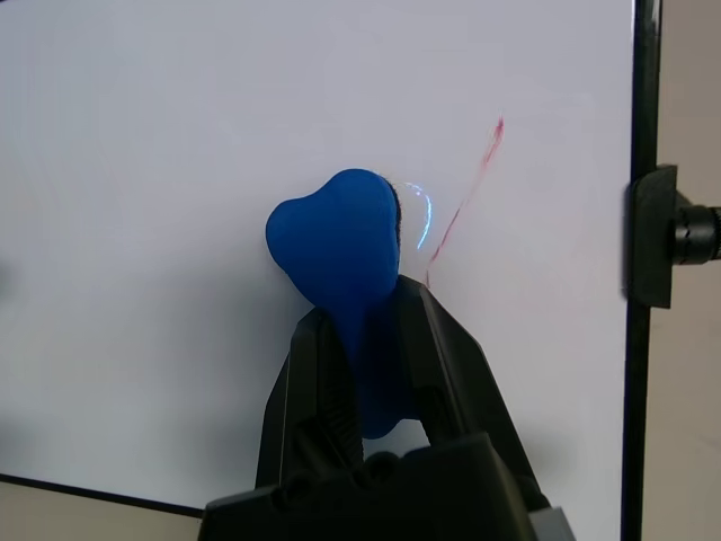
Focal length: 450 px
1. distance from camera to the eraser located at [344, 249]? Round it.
The eraser located at [344, 249] sits about 12 cm away.
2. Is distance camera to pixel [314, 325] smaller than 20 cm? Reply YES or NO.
YES.
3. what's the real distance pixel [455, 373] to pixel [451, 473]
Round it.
Close to 3 cm.
